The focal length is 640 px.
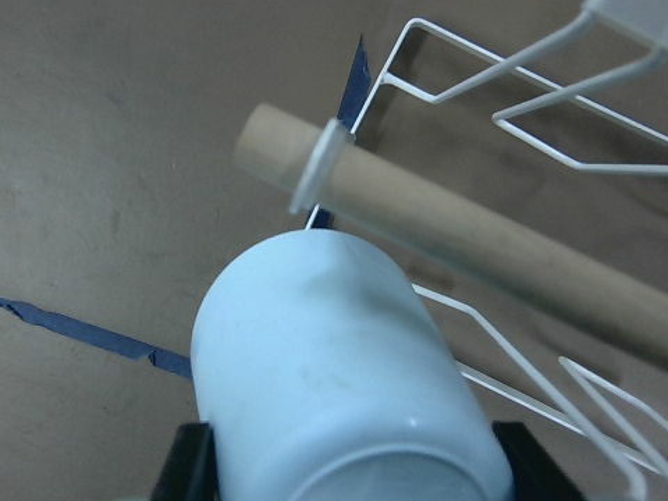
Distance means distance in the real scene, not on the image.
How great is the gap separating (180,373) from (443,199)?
0.729 ft

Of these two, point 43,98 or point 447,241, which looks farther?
point 43,98

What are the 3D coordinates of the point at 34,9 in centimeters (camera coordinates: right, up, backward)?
(-14.2, 11.4, -29.4)

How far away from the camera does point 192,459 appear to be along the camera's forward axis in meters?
0.135

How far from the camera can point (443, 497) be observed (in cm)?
12.5

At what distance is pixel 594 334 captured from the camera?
13.1 centimetres

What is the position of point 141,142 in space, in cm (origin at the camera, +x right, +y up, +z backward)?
(-9.1, 5.1, -30.0)

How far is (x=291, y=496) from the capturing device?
4.77 inches

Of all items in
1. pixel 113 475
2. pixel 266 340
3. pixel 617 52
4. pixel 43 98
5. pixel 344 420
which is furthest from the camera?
pixel 113 475

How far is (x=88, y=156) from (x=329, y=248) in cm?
17.9

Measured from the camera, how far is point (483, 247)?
12.6 cm

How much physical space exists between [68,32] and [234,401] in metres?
0.231

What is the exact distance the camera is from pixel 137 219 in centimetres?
30.5

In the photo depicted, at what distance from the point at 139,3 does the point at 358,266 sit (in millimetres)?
195

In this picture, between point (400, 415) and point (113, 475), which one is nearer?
point (400, 415)

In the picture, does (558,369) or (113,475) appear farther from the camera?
(113,475)

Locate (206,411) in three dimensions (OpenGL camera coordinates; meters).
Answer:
(-0.030, -0.038, -0.152)

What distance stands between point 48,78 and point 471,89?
0.650ft

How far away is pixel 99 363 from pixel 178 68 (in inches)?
5.89

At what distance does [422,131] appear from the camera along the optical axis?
0.947 feet

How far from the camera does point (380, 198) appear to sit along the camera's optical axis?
126mm

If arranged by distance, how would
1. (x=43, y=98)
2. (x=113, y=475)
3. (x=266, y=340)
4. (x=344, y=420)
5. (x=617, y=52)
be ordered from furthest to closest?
1. (x=113, y=475)
2. (x=43, y=98)
3. (x=617, y=52)
4. (x=266, y=340)
5. (x=344, y=420)

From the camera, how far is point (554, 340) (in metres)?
0.298
